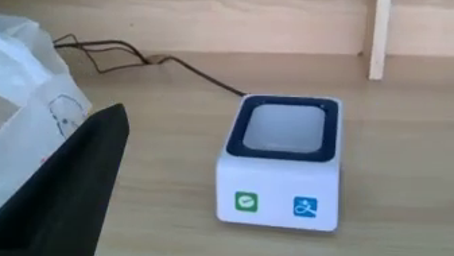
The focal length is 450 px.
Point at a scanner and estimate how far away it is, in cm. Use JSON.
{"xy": [284, 162], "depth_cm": 33.1}
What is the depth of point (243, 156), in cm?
33.7
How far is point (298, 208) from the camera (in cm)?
33.5
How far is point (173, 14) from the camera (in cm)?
69.7
